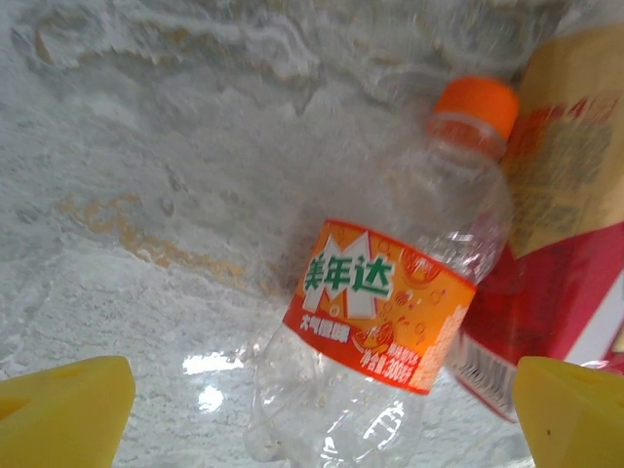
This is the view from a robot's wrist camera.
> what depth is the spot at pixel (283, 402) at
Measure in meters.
0.135 m
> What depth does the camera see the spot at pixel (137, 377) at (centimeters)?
15.4 cm
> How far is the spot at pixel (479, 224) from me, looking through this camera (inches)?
5.2 in
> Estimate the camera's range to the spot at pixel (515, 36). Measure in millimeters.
167 mm
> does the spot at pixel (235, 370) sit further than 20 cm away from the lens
no
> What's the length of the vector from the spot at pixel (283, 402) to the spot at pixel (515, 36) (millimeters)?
181 mm
